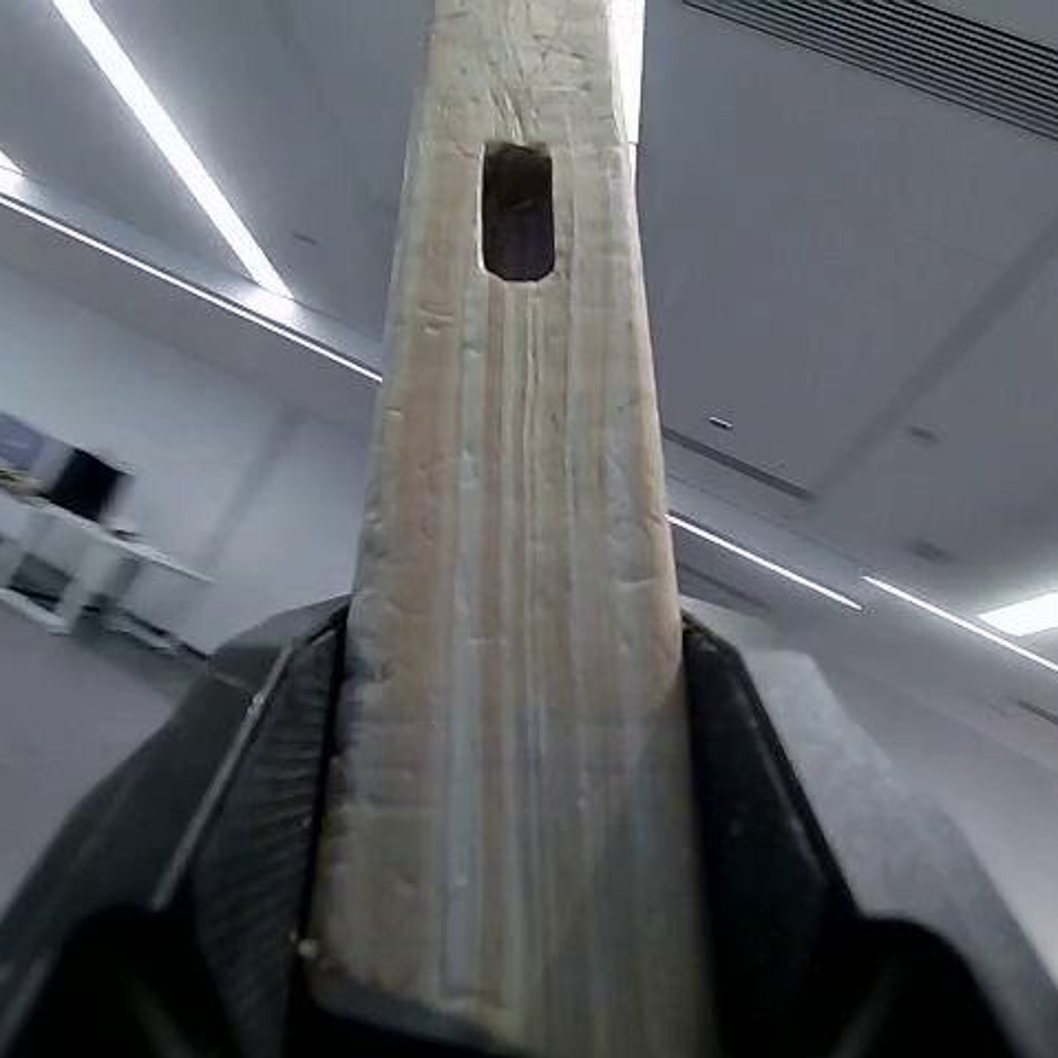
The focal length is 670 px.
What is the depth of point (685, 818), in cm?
7.3
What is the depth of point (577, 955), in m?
0.068
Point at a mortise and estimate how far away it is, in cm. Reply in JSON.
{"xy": [517, 210], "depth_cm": 11.1}
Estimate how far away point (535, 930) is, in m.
0.069
